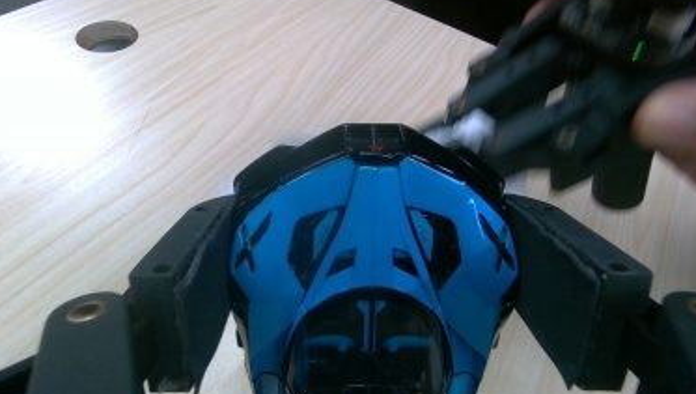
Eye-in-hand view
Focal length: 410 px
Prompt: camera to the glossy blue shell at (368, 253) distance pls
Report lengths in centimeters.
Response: 7.6 centimeters

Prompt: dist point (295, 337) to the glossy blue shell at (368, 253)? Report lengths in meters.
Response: 0.021 meters

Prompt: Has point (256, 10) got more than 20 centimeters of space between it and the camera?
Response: Yes

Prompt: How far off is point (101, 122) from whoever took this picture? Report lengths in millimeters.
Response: 279 millimeters

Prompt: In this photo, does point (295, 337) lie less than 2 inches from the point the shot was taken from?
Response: No

